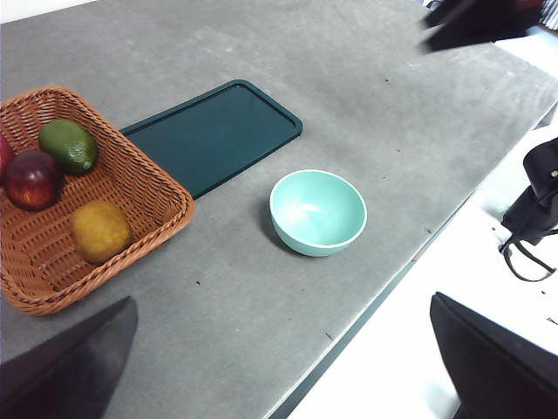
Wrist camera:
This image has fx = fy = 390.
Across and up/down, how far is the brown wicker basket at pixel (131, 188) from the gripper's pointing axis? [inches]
The gripper should go 7.6 inches left and 3.0 inches down.

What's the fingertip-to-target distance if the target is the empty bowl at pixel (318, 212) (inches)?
It measures 16.2 inches.

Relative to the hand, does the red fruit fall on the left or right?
Left.

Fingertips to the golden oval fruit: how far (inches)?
My estimate: 13.7 inches.

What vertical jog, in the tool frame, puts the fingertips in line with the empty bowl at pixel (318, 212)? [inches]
For the arm to point straight at the empty bowl at pixel (318, 212), its up/down shift in the tool frame is 4.7 inches down.

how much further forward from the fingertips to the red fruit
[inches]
12.3 inches.

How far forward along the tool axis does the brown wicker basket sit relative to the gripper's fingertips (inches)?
Roughly 14.4 inches ahead of the tips.

